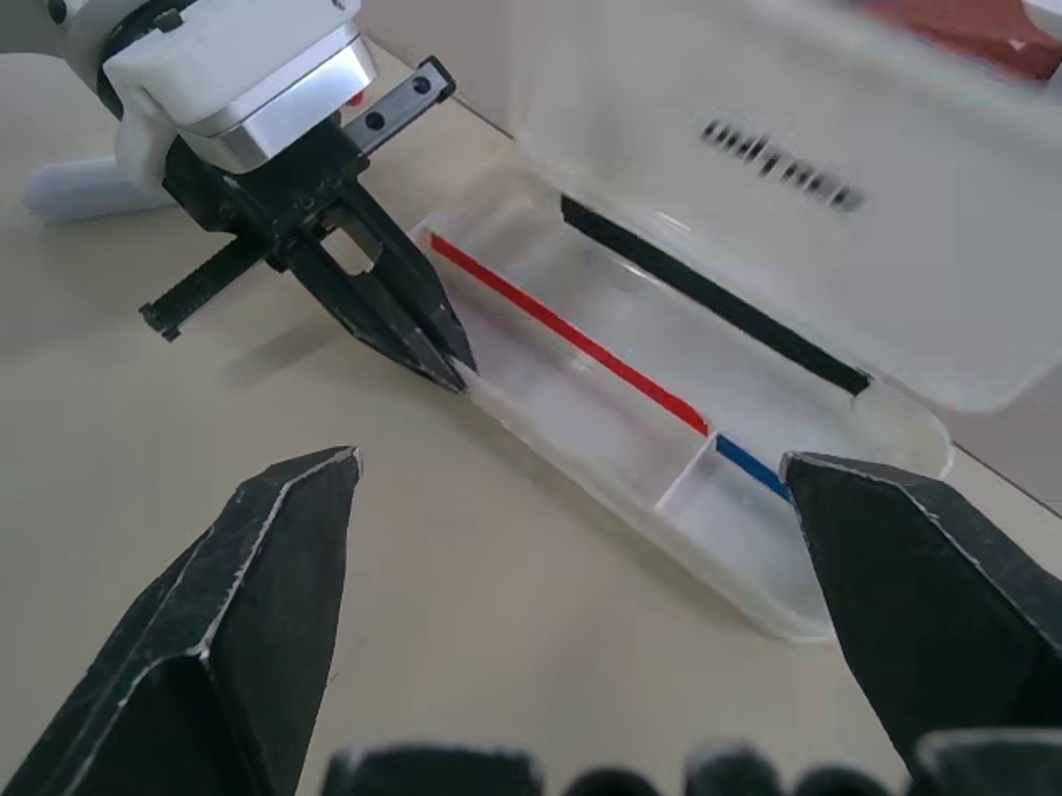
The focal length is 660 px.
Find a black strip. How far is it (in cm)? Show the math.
Position in the image: (739, 314)
Edges: (561, 205), (863, 388)
Size in the image = sqrt((863 - 561)**2 + (388 - 205)**2) = 353 px
True size ~ 14.1 cm
Distance = focal length * true size / size in the image = 660 * 14.1 / 353 = 26.4 cm
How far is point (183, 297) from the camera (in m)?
0.202
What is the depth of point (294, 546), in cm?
7.4
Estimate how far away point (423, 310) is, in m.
0.222
